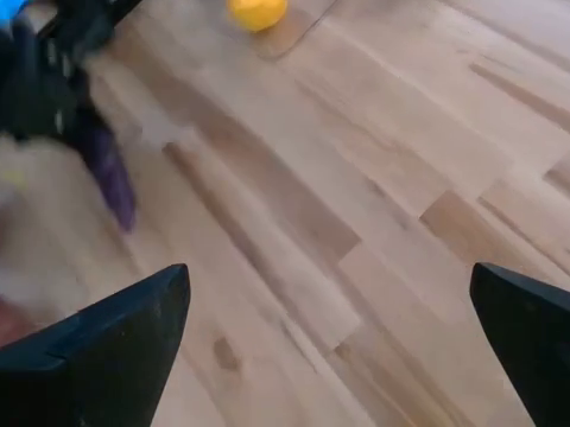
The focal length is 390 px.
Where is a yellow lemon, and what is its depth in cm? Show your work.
Position in the image: (261, 19)
Opposite edges: (233, 16), (283, 16)
Size in pixels = 283 - 233 = 50 px
Actual size ≈ 5.3 cm
Distance from the camera = focal length · actual size / size in pixels = 390 · 5.3 / 50 = 41.3 cm
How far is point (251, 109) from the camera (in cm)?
40.5
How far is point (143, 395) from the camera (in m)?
0.082
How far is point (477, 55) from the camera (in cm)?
35.1
